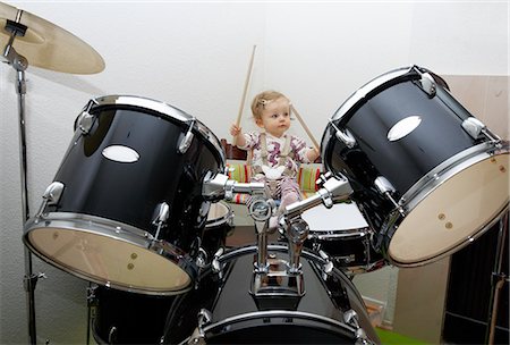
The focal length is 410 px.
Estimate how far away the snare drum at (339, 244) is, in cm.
124.3
